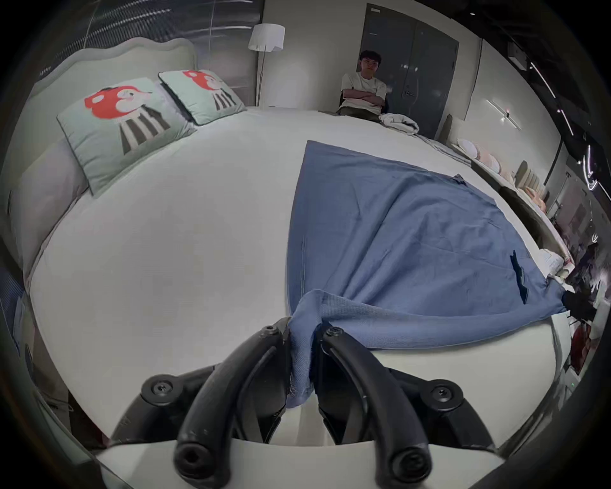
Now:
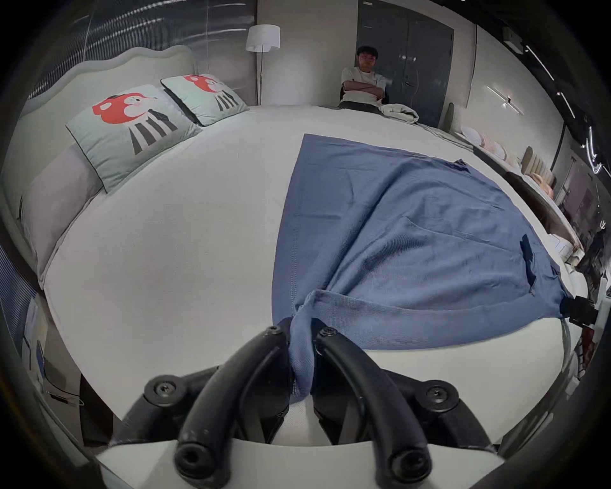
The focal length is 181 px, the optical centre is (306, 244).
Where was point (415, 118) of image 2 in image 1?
[415, 130]
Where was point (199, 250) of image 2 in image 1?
[191, 277]
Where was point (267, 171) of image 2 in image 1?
[266, 183]
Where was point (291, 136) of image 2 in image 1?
[293, 142]
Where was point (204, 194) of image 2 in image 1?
[196, 206]
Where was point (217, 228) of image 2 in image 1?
[211, 251]
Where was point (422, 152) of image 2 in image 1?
[422, 166]
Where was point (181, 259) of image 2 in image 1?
[171, 286]
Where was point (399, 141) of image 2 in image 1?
[402, 154]
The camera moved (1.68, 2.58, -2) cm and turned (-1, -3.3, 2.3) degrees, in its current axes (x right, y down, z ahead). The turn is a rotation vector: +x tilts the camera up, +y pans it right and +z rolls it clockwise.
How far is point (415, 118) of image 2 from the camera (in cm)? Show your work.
Match in image 1: (415, 130)
Lens distortion: too large to triangulate
Depth ≈ 79.2 cm
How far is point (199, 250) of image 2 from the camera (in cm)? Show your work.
Match in image 1: (191, 277)
Lens distortion: too large to triangulate
Depth ≈ 17.1 cm
